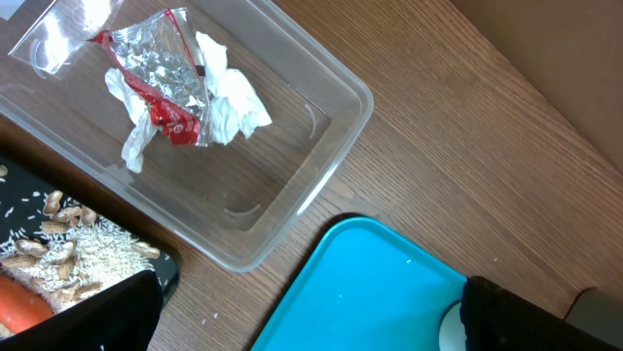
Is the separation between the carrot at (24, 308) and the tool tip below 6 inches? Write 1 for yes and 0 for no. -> 0
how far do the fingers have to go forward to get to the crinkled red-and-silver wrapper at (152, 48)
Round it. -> Estimated 9 inches.
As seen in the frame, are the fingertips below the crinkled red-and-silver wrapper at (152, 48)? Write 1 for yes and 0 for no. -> 1.
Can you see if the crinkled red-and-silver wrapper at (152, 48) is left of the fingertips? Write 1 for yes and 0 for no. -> 1
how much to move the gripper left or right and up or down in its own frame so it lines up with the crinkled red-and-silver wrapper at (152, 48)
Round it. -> Move 5 inches to the left and 2 inches up.
